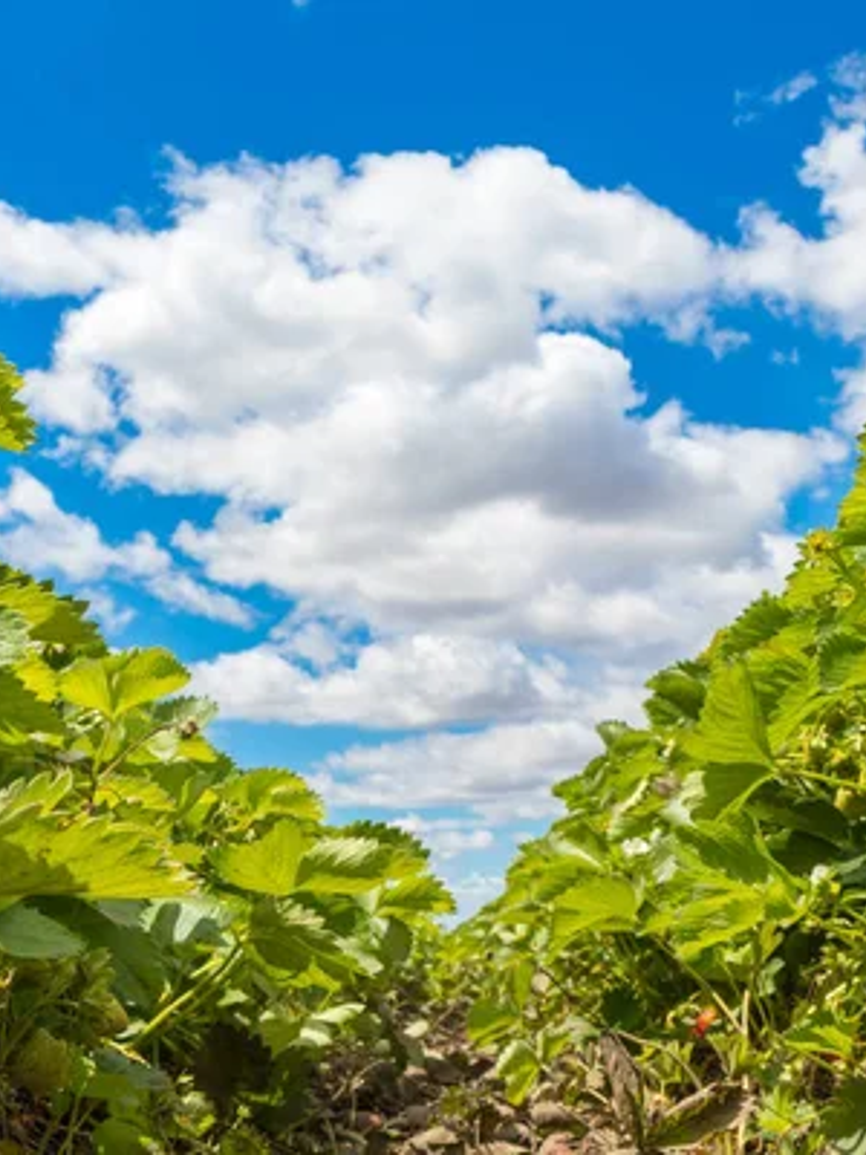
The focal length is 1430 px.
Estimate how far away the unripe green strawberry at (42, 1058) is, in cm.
67.0
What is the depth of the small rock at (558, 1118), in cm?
112.7
